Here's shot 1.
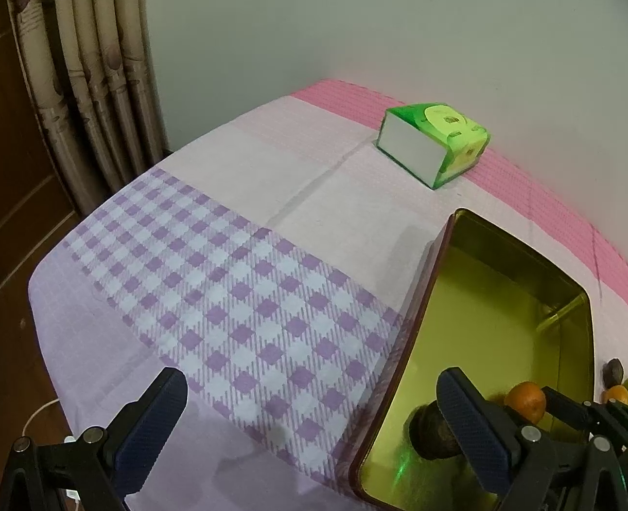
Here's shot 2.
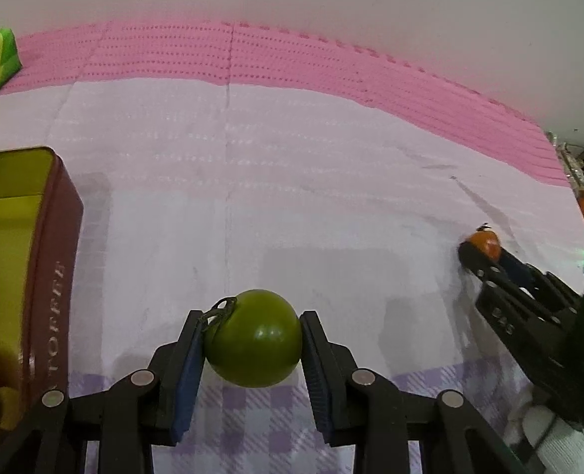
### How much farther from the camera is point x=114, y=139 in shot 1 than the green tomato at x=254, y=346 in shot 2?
694 mm

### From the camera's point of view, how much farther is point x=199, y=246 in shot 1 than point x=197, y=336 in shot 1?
48 mm

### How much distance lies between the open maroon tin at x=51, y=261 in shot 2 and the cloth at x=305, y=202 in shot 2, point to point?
161 mm

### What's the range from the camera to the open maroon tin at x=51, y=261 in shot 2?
116 mm

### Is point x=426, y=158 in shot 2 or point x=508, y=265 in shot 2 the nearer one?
point x=508, y=265 in shot 2

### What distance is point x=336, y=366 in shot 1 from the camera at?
192 mm

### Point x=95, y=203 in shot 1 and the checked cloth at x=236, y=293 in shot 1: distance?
992 mm

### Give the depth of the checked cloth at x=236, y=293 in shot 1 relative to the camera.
216 mm

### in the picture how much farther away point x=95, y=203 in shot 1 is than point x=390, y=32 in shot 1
461 mm

